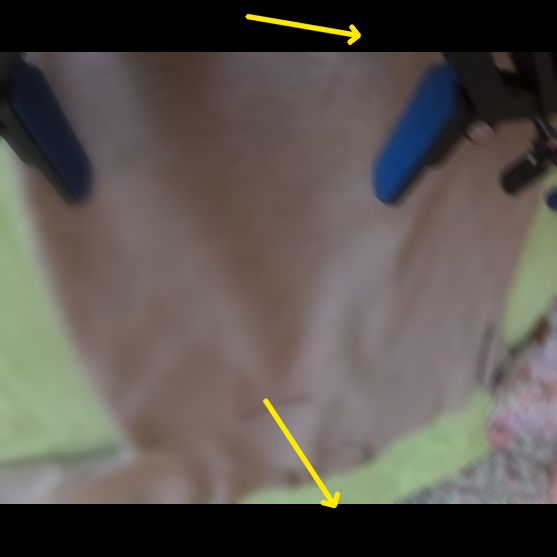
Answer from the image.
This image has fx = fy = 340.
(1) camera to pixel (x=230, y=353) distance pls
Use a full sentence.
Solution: The depth at pixel (x=230, y=353) is 239 mm.
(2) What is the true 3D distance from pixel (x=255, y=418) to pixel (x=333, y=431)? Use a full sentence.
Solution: Going straight from pixel (x=255, y=418) to pixel (x=333, y=431) covers 118 mm.
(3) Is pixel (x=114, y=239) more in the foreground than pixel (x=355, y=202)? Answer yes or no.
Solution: yes
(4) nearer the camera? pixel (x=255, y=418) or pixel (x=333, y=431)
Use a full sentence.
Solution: In the depth comparison of pixel (x=255, y=418) and pixel (x=333, y=431), the closer one is pixel (x=255, y=418).
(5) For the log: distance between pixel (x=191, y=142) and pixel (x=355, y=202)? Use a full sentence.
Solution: A straight line from pixel (x=191, y=142) to pixel (x=355, y=202) would be 104 mm long.
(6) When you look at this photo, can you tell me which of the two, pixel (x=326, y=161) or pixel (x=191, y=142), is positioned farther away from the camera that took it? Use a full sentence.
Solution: Looking at pixel (x=326, y=161) and pixel (x=191, y=142), the one further back is pixel (x=326, y=161).
